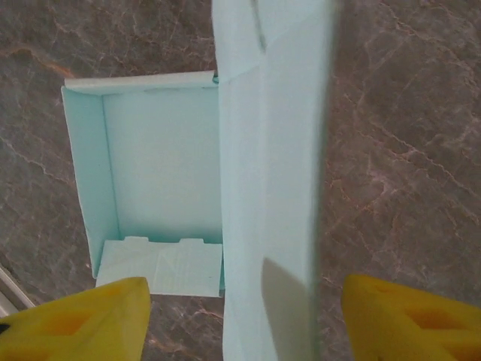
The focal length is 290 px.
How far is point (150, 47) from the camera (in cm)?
21.8
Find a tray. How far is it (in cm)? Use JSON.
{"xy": [150, 165], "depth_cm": 23.9}
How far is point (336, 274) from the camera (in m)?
0.244
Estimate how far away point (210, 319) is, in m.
0.269
